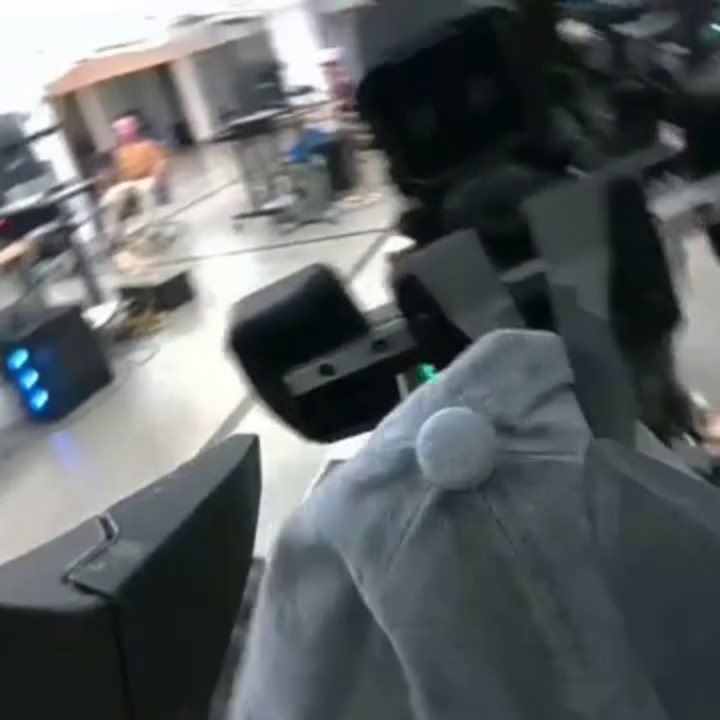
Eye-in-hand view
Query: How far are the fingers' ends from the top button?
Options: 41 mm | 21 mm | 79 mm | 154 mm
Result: 21 mm
